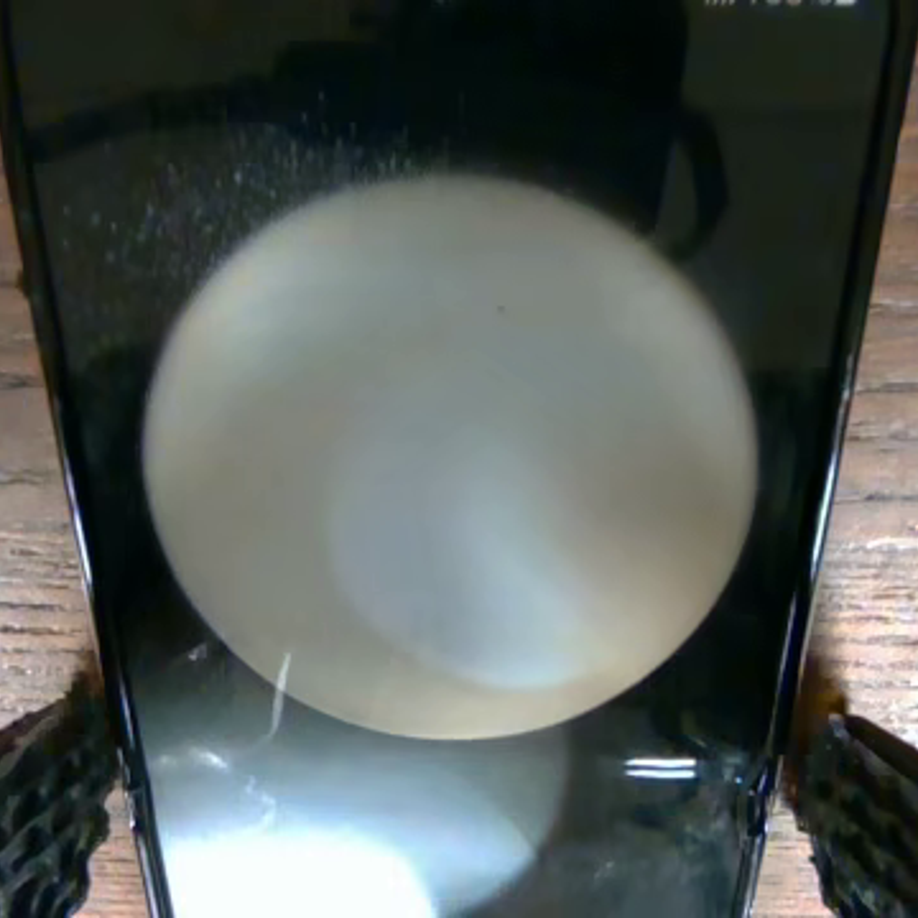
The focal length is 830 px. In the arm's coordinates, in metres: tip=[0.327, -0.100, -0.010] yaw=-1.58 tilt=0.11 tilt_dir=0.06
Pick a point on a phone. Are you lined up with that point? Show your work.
Phone: at (702, 113)
Going straight down, the gripper lands at: (465, 753)
Error right in the picture ≈ 0.019 m
Error up in the picture ≈ 0.068 m
Picture right, in the arm's axes = (cos(yaw), sin(yaw)) = (cos(-1.58), sin(-1.58)) = (-0.009, -1.000)
Picture up, in the arm's axes = (-sin(yaw), cos(yaw)) = (1.000, -0.009)
Move = error right × picture right + error up × picture up = 0.019 × (-0.009, -1.000) + 0.068 × (1.000, -0.009) = (0.068, -0.020) m
Target = tip + move = (0.327, -0.100) + (0.068, -0.020) = (0.395, -0.120) m
Distance to move = √(0.068² + (-0.020)²) = 0.071 m
Lined up (within 0.02 m)? 0.071 ≥ 0.02, so no
